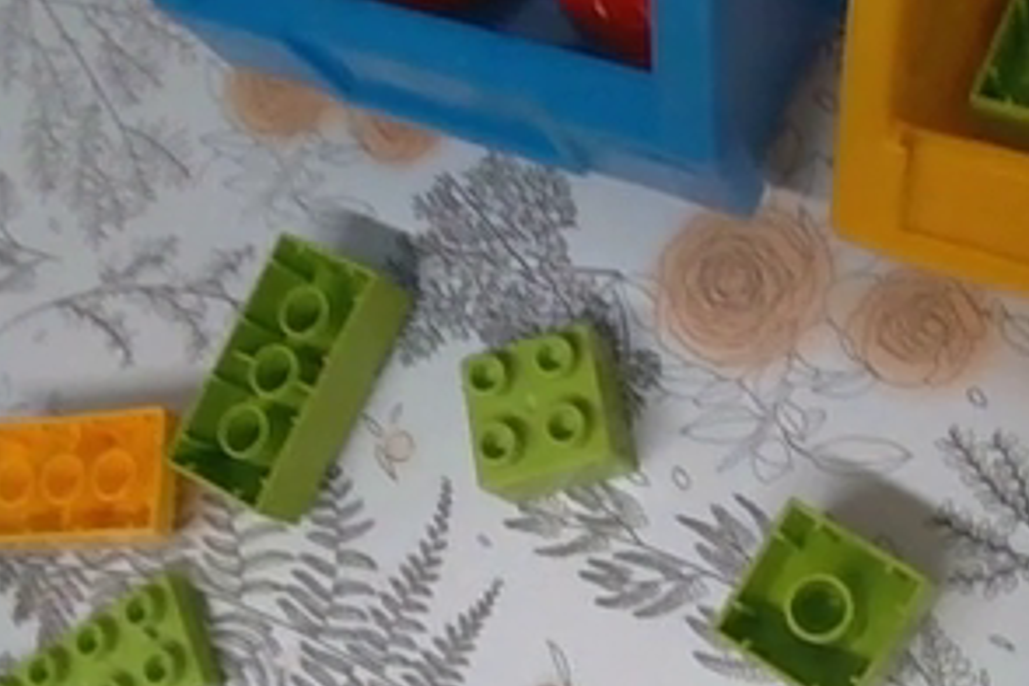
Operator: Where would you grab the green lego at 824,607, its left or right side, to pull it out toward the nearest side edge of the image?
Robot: right
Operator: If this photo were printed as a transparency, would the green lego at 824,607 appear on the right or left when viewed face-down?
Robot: left
